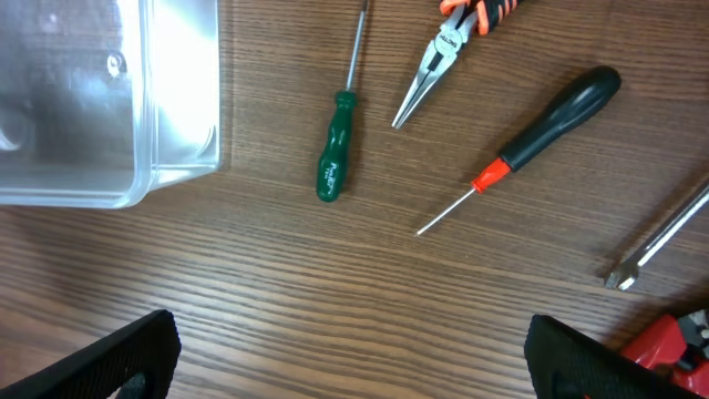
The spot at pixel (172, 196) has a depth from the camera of 11.1 inches.
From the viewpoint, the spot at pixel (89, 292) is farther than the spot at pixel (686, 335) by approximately 3.7 inches.
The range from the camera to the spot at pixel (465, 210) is 9.5 inches.
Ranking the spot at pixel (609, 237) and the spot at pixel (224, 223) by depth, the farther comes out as the spot at pixel (224, 223).
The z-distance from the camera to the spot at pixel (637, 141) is 8.5 inches.
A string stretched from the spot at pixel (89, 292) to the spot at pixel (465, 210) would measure 12.6 inches.
